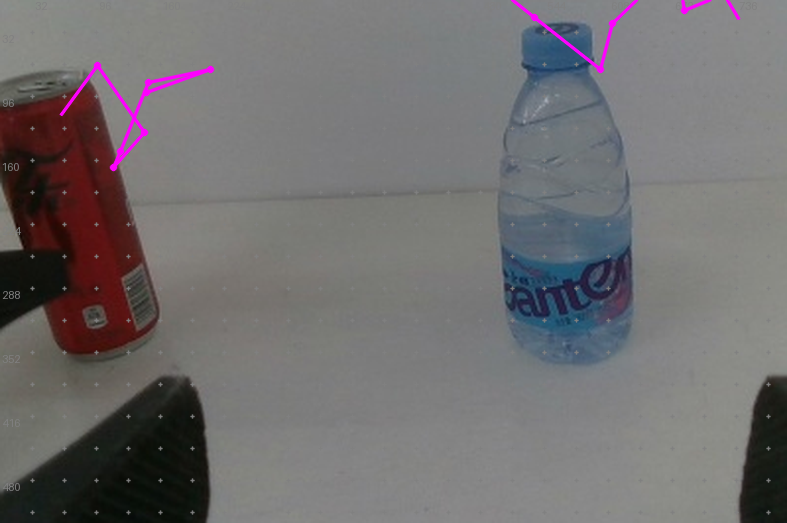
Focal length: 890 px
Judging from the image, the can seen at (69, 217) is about 0.15 m long.
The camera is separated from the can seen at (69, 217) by 0.44 m.
